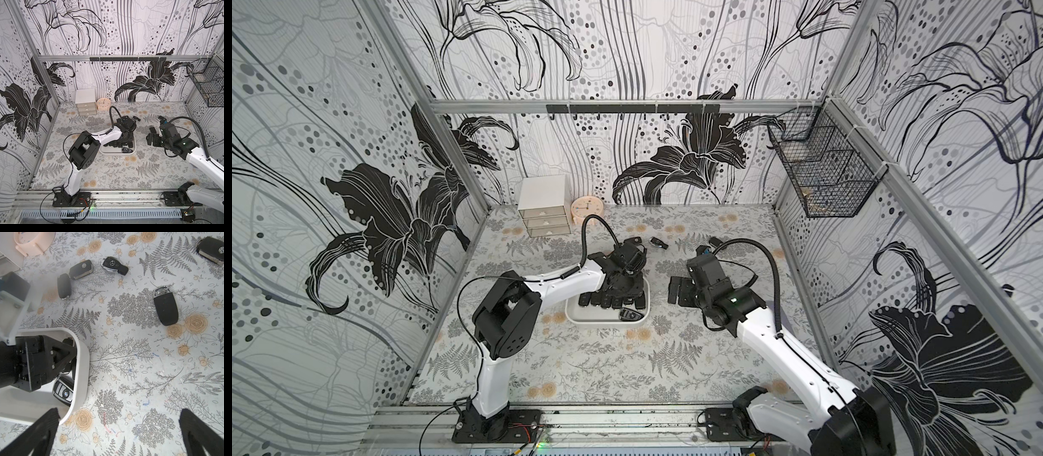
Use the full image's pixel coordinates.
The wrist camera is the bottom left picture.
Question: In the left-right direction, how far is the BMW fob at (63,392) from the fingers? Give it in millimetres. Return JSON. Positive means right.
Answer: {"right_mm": -116}

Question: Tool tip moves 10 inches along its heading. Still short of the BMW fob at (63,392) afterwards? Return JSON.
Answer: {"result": false}

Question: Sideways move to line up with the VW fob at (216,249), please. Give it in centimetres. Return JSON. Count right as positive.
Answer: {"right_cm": 19.1}

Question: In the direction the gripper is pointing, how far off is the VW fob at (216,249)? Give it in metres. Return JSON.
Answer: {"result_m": 0.240}

